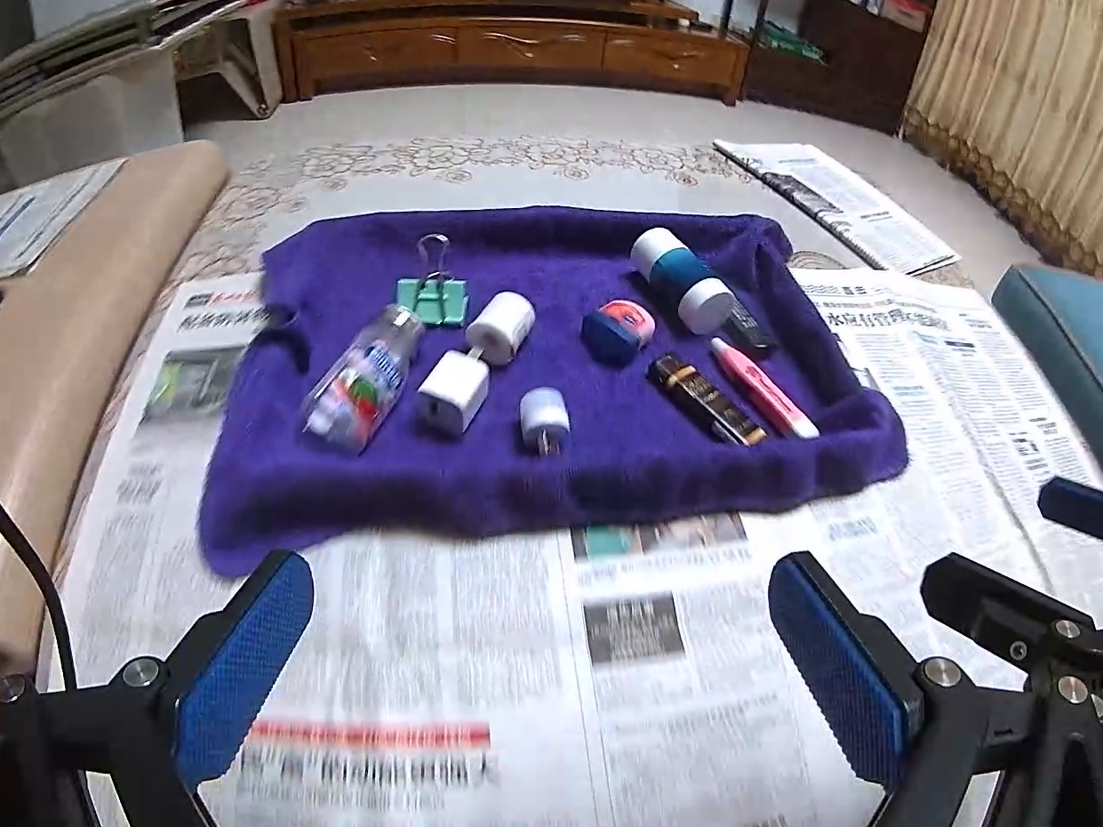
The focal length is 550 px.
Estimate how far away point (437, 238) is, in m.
0.320
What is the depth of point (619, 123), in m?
1.664
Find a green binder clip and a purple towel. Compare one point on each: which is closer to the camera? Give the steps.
Green binder clip: at (434, 297), depth ≈ 32.4 cm
Purple towel: at (636, 461), depth ≈ 23.6 cm
Comparison: 23.6 < 32.4
Answer: purple towel
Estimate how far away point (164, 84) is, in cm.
106.4
